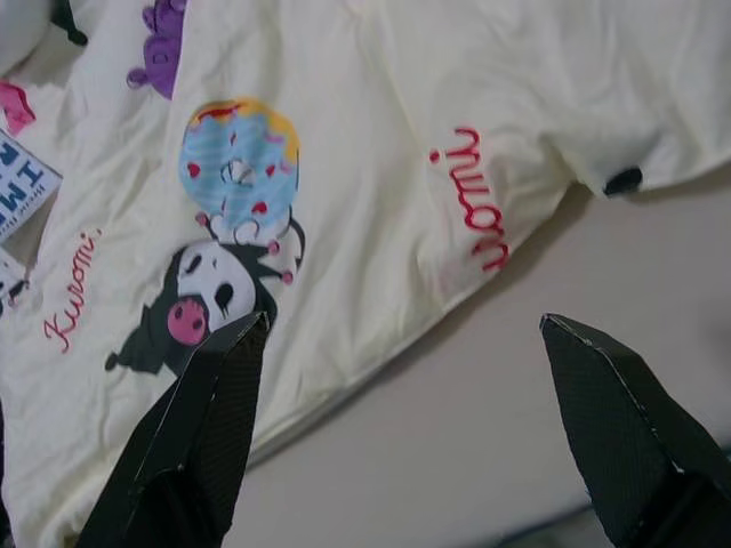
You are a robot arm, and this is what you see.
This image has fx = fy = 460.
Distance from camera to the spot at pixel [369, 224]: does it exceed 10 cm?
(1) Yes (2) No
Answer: 1
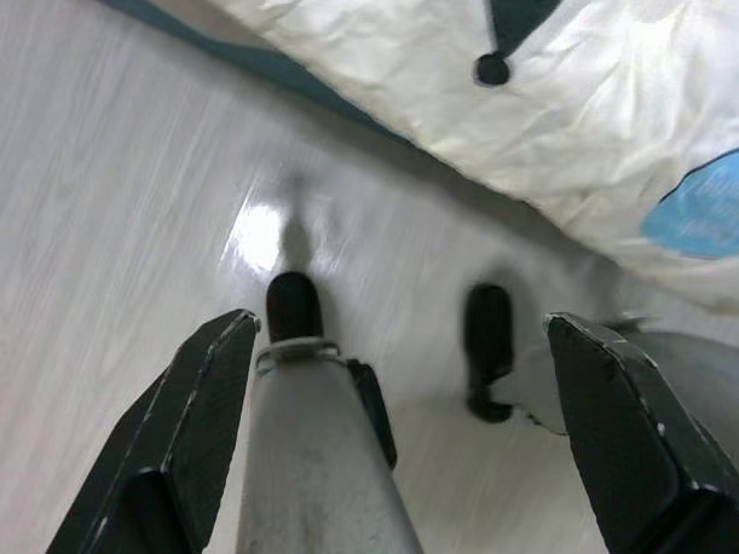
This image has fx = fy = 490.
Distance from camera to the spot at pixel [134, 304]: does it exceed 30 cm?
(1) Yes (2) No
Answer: 1
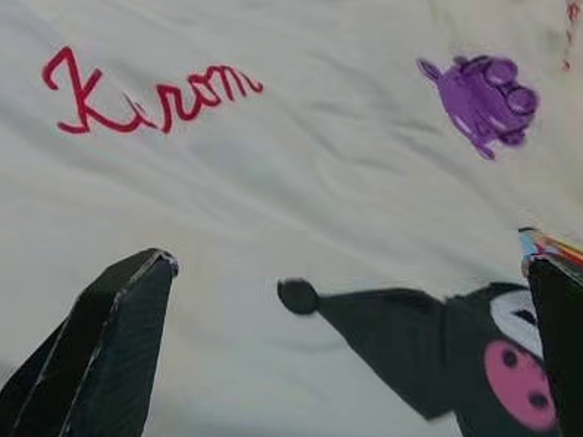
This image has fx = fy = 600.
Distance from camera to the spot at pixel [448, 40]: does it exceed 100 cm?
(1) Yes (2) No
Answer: 2
